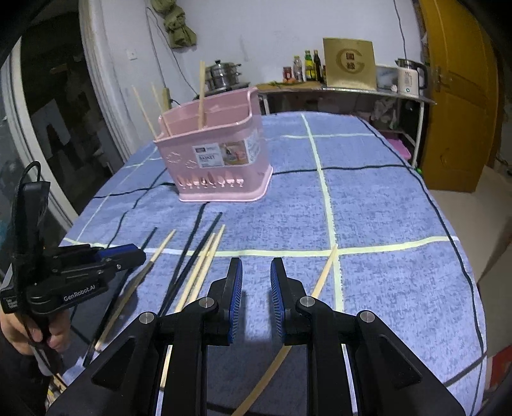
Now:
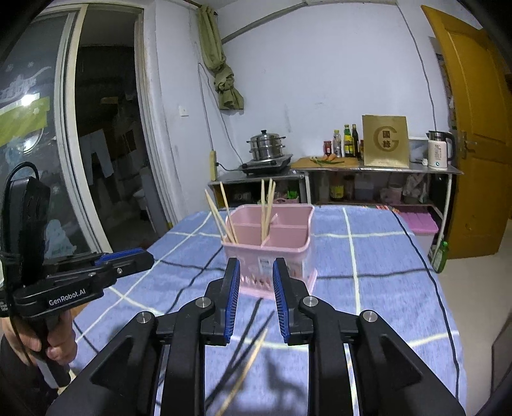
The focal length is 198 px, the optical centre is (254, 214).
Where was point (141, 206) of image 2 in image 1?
[103, 164]
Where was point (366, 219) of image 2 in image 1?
[328, 123]
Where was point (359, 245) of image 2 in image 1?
[321, 143]
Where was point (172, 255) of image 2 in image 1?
[121, 187]
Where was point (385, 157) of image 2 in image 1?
[349, 78]
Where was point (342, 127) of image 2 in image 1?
[302, 53]
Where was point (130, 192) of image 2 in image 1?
[90, 153]
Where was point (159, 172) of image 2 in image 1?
[112, 119]
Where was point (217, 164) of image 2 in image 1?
[171, 100]
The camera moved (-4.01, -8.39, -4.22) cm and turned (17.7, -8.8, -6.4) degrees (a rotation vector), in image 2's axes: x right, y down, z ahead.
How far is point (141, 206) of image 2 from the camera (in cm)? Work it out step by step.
In image 1: (103, 164)
Lens distortion: too large to triangulate
Depth by eye ≈ 248.7 cm
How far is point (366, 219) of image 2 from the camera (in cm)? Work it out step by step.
In image 1: (328, 123)
Lens distortion: too large to triangulate
Depth by eye ≈ 50.2 cm
